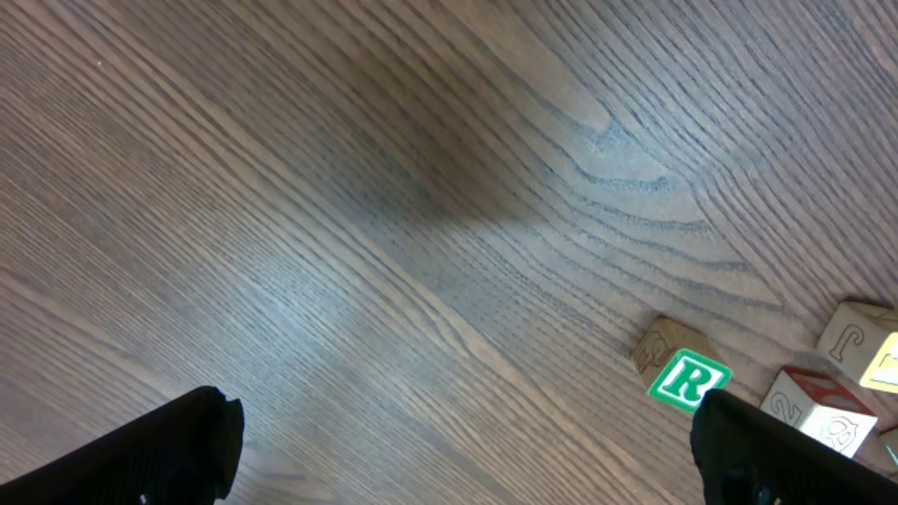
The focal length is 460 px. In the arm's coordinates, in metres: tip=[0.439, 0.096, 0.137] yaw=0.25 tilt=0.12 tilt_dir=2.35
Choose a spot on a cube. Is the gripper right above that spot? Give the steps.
Cube: pixel (808, 400)
Going straight down, the gripper lands at: (467, 222)
Offset right in the picture ≈ 0.171 m
Offset up in the picture ≈ -0.079 m
Picture right, in the arm's axes = (cos(yaw), sin(yaw)) = (cos(0.25), sin(0.25)) = (0.969, 0.247)
Picture up, in the arm's axes = (-sin(yaw), cos(yaw)) = (-0.247, 0.969)
Move = offset right · picture right + offset up · picture up = 0.171 · (0.969, 0.247) + (-0.079) · (-0.247, 0.969) = (0.185, -0.034) m
New position = tip + move = (0.439, 0.096) + (0.185, -0.034) = (0.624, 0.062) m
Length of the move = √(0.185² + (-0.034)²) = 0.188 m
Lined up (within 0.02 m)? 0.188 ≥ 0.02, so no
